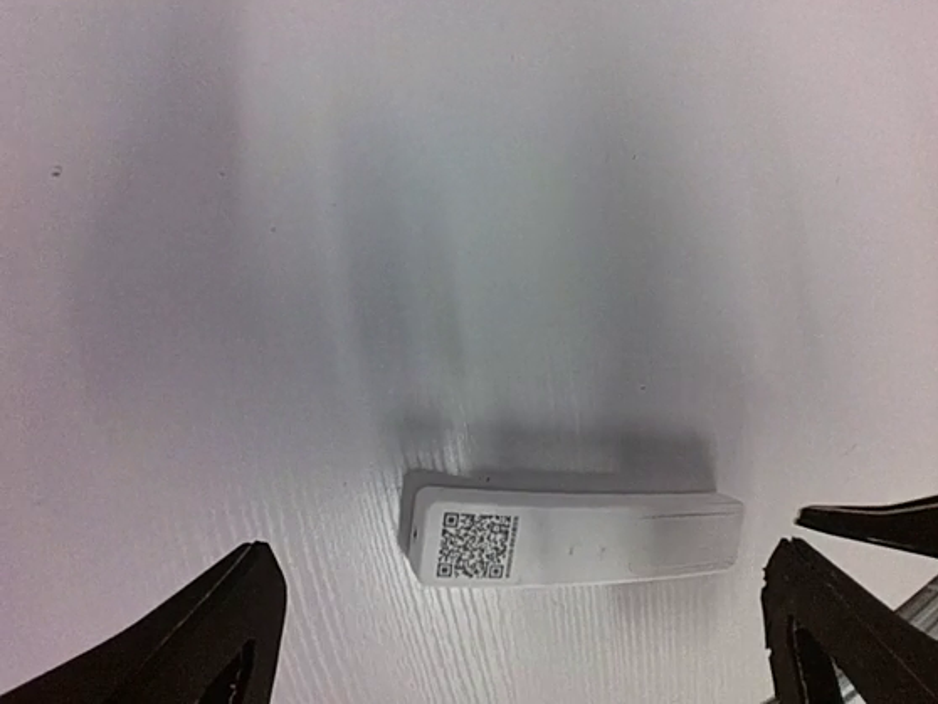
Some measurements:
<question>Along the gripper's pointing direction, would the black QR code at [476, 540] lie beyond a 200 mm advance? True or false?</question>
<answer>False</answer>
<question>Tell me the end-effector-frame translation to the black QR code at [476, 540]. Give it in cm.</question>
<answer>1.6 cm left; 7.8 cm down; 7.6 cm forward.</answer>
